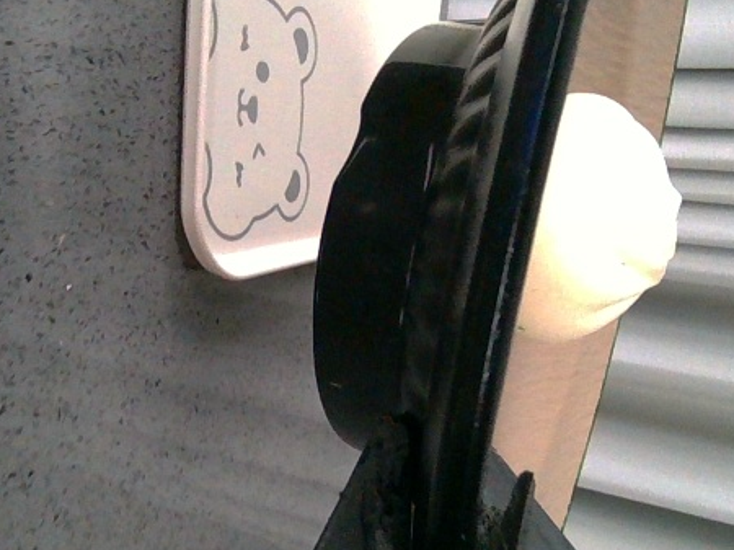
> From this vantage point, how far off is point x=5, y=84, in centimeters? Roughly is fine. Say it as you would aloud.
seventeen centimetres
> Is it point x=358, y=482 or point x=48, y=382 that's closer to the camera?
point x=358, y=482
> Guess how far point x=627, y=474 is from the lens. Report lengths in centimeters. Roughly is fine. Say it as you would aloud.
fifty-three centimetres
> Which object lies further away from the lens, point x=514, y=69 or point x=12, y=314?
point x=12, y=314
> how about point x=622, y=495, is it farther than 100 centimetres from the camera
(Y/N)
N
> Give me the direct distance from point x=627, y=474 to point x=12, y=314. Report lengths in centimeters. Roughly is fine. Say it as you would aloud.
forty-nine centimetres
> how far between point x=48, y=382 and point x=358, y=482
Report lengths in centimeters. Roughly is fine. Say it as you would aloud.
fifteen centimetres
